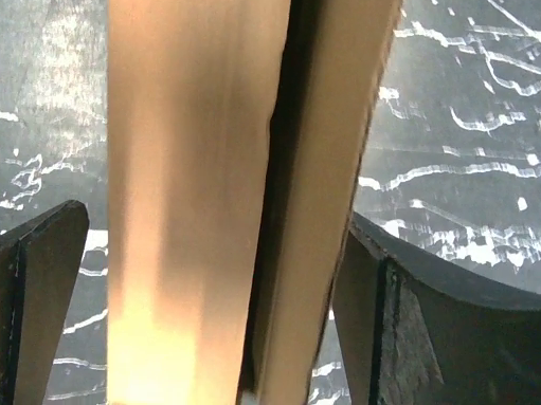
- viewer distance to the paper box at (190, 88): 13 centimetres
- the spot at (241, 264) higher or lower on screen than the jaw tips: lower
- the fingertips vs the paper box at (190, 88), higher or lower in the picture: lower
